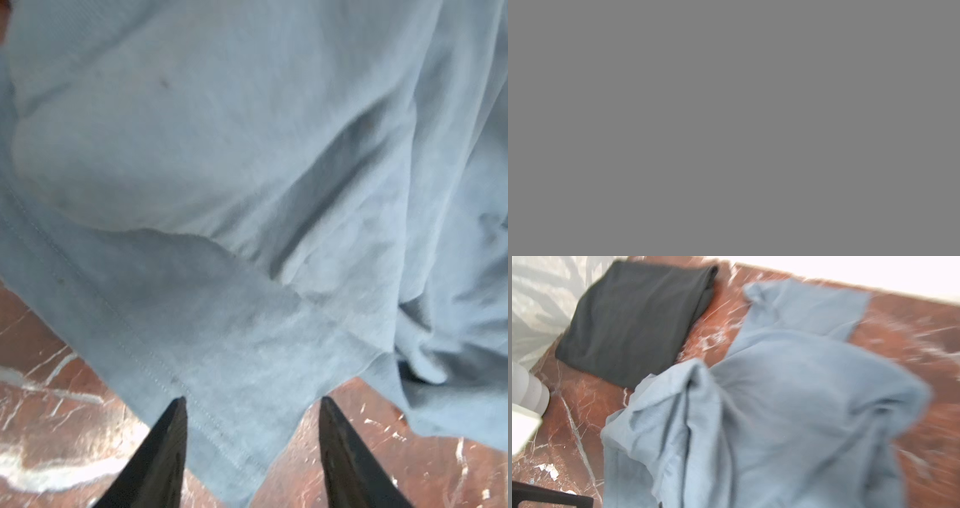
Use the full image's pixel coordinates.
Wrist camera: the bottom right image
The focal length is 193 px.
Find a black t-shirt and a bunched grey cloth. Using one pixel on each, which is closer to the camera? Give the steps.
Black t-shirt: pixel (634, 319), depth ≈ 34.1 cm
Bunched grey cloth: pixel (789, 414), depth ≈ 25.2 cm
Comparison: 25.2 < 34.1
Answer: bunched grey cloth
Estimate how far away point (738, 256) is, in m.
0.386
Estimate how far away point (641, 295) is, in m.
0.361
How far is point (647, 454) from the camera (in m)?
0.210
